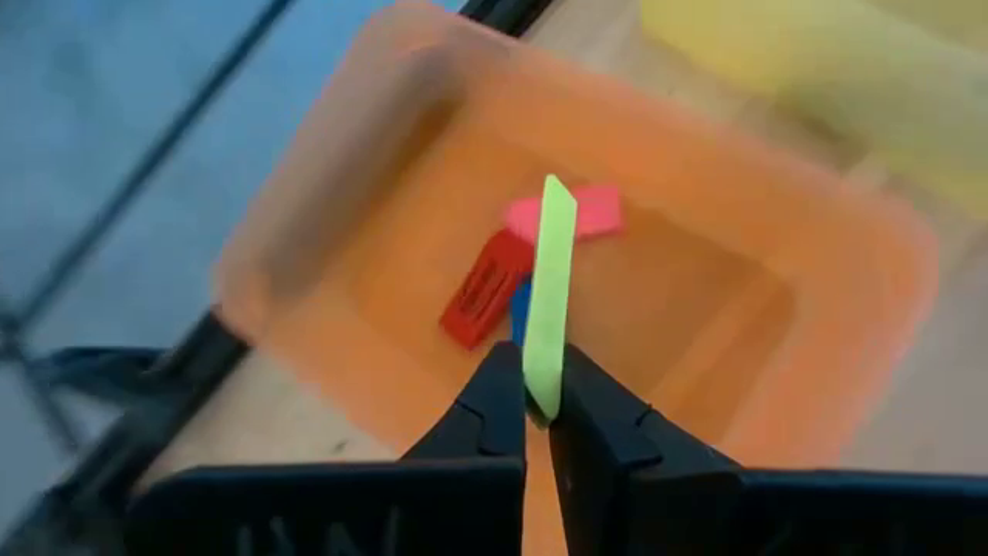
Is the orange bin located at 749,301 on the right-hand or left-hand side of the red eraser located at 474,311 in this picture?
right
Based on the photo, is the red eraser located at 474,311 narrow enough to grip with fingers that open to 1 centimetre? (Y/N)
N
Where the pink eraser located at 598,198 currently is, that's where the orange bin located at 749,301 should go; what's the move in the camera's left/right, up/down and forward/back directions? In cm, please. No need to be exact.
5 centimetres left, 4 centimetres up and 2 centimetres forward
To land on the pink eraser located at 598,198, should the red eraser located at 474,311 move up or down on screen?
up
